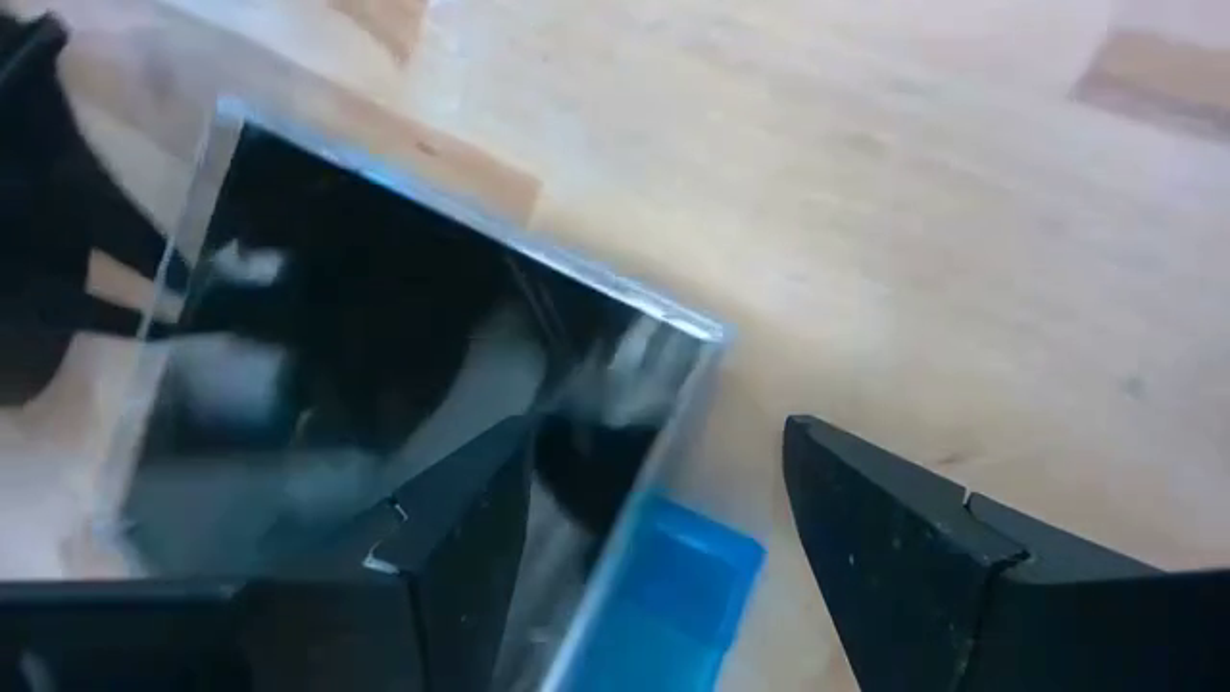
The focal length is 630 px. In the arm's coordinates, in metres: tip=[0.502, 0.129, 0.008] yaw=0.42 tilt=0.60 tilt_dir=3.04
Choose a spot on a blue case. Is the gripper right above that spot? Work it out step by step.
Blue case: at (671, 575)
Where the gripper would land: (688, 445)
Error right in the image ≈ -0.002 m
Error up in the image ≈ -0.024 m
Image right, in the arm's axes = (cos(yaw), sin(yaw)) = (cos(0.42), sin(0.42)) = (0.913, 0.408)
Image up, in the arm's axes = (-sin(yaw), cos(yaw)) = (-0.408, 0.913)
Move = error right * image right + error up * image up = -0.002 * (0.913, 0.408) + (-0.024) * (-0.408, 0.913) = (0.008, -0.023) m
New position = tip + move = (0.502, 0.129) + (0.008, -0.023) = (0.510, 0.106) m
Length of the move = sqrt(0.008^2 + (-0.023)^2) = 0.024 m
Lined up (within 0.02 m)? 0.024 >= 0.02, so no
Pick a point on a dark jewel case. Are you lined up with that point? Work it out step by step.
Dark jewel case: at (385, 366)
Where the gripper would land: (688, 445)
Error right in the image ≈ -0.068 m
Error up in the image ≈ 0.012 m
Image right, in the arm's axes = (cos(yaw), sin(yaw)) = (cos(0.42), sin(0.42)) = (0.913, 0.408)
Image up, in the arm's axes = (-sin(yaw), cos(yaw)) = (-0.408, 0.913)
Move = error right * image right + error up * image up = -0.068 * (0.913, 0.408) + 0.012 * (-0.408, 0.913) = (-0.067, -0.017) m
New position = tip + move = (0.502, 0.129) + (-0.067, -0.017) = (0.435, 0.112) m
Length of the move = sqrt((-0.067)^2 + (-0.017)^2) = 0.069 m
Lined up (within 0.02 m)? 0.069 >= 0.02, so no
